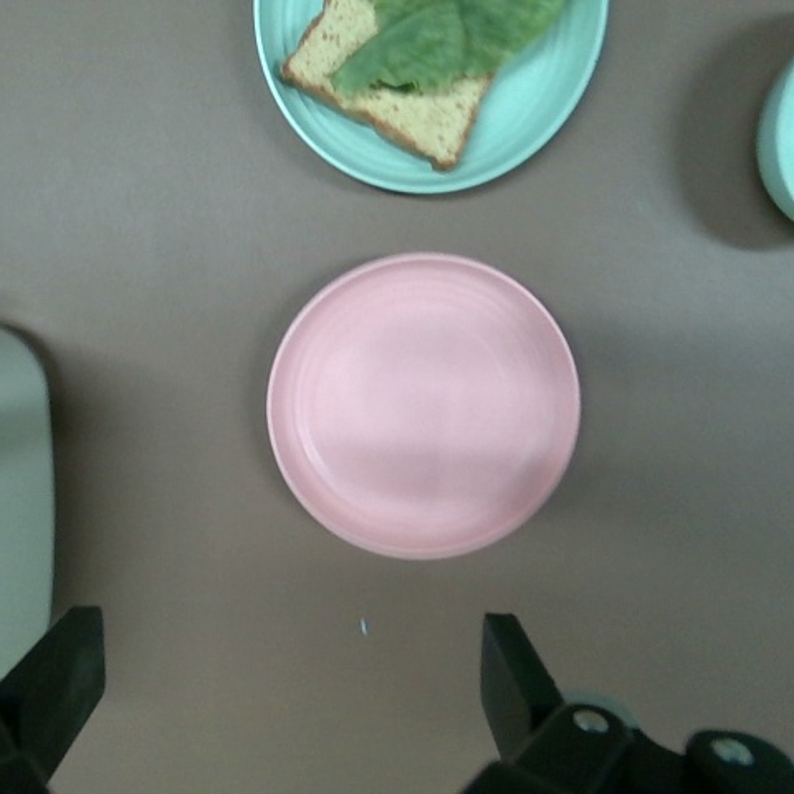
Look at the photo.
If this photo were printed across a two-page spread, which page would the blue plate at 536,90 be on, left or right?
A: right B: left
A
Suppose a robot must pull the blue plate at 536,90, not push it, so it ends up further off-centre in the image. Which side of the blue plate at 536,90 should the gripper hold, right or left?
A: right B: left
A
